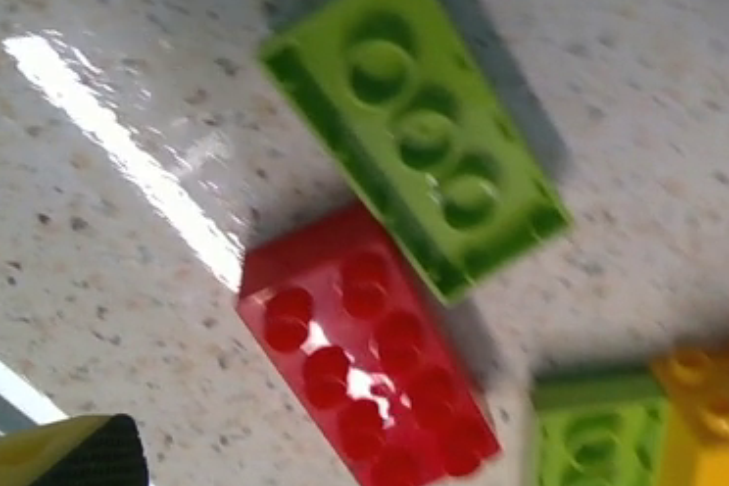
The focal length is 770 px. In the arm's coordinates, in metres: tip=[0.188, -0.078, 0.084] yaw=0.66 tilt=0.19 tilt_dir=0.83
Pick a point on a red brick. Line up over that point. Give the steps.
Red brick: at (369, 351)
Where the gripper would land: (386, 226)
Gap right in the picture ~ -0.004 m
Gap up in the picture ~ -0.025 m
Picture right, in the arm's axes = (cos(yaw), sin(yaw)) = (cos(0.66), sin(0.66)) = (0.790, 0.613)
Picture up, in the arm's axes = (-sin(yaw), cos(yaw)) = (-0.613, 0.790)
Move = gap right * picture right + gap up * picture up = -0.004 * (0.790, 0.613) + (-0.025) * (-0.613, 0.790) = (0.012, -0.022) m
New position = tip + move = (0.188, -0.078) + (0.012, -0.022) = (0.200, -0.100) m
Length of the move = sqrt(0.012**2 + (-0.022)**2) = 0.025 m
Already lined up (within 0.02 m)? 0.025 >= 0.02, so no
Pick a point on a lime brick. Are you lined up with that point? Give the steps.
Lime brick: at (418, 124)
Where the gripper would land: (386, 226)
Gap right in the picture ~ 0.008 m
Gap up in the picture ~ 0.019 m
Picture right, in the arm's axes = (cos(yaw), sin(yaw)) = (cos(0.66), sin(0.66)) = (0.790, 0.613)
Picture up, in the arm's axes = (-sin(yaw), cos(yaw)) = (-0.613, 0.790)
Move = gap right * picture right + gap up * picture up = 0.008 * (0.790, 0.613) + 0.019 * (-0.613, 0.790) = (-0.005, 0.020) m
New position = tip + move = (0.188, -0.078) + (-0.005, 0.020) = (0.183, -0.058) m
Length of the move = sqrt((-0.005)**2 + 0.020**2) = 0.021 m
Lined up (within 0.02 m)? 0.021 >= 0.02, so no
